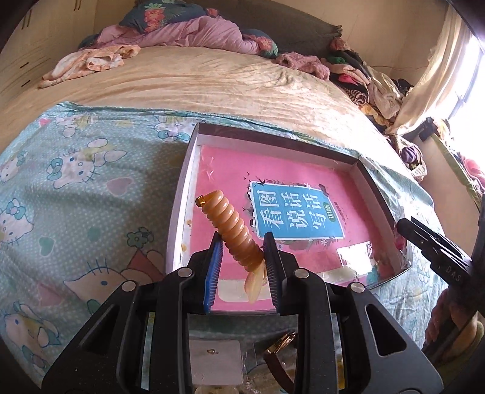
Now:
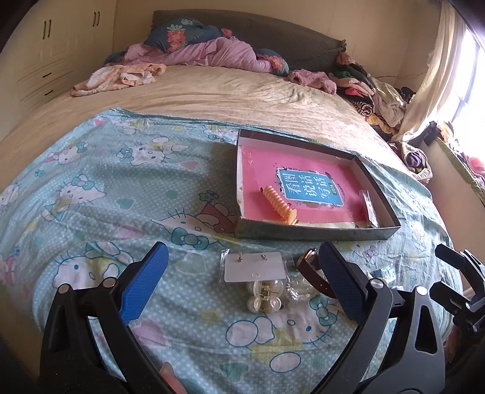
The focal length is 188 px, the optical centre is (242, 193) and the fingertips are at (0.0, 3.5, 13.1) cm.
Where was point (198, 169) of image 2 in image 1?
[128, 192]
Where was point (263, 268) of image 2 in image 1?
[210, 367]
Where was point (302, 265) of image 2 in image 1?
[270, 357]
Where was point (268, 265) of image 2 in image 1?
[219, 364]
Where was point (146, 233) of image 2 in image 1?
[62, 298]
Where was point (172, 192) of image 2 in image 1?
[94, 231]
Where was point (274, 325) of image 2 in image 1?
out of view
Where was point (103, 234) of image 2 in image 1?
[27, 290]
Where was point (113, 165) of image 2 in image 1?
[38, 186]
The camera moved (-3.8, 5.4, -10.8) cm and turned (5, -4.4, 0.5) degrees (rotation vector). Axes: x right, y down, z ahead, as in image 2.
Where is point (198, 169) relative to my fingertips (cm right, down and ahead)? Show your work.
In image 1: (128, 192)
Lens distortion: too large to triangulate
Depth by eye ≈ 28.8 cm
Right of the camera ≈ -6.9 cm
Down from the camera ≈ -3.8 cm
Offset = (right, down, depth) - fingertips = (-6.9, -3.8, 28.8) - (0.0, 3.5, 13.1) = (-6.9, -7.3, 15.7) cm
Between the fingers? no
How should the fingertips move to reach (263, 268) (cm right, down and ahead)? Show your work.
In image 1: (210, 367)
Lens distortion: too large to triangulate
Depth by eye ≈ 18.9 cm
Right of the camera ≈ 2.2 cm
Down from the camera ≈ 8.0 cm
Offset = (right, down, depth) - fingertips = (2.2, 8.0, 18.9) - (0.0, 3.5, 13.1) = (2.2, 4.5, 5.8) cm
Between the fingers? no
